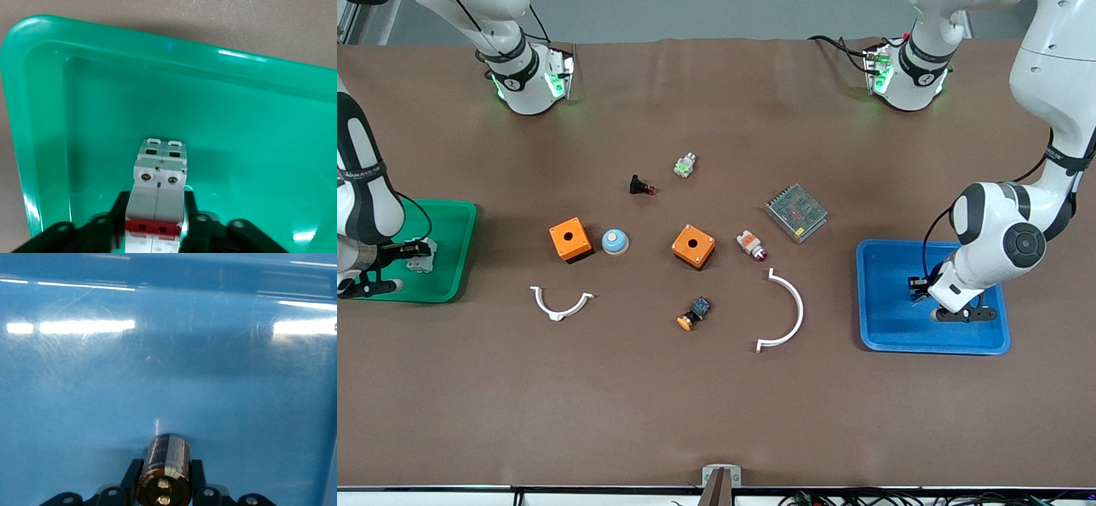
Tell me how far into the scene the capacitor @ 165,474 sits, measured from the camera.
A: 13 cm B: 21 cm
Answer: A
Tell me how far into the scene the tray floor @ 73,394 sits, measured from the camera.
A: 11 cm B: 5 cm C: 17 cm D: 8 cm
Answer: C
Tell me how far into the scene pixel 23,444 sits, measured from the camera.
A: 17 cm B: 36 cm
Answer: A
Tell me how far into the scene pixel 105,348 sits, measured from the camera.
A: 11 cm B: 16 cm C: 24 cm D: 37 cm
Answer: B
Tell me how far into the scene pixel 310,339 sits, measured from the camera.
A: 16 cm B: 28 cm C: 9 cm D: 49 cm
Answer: A
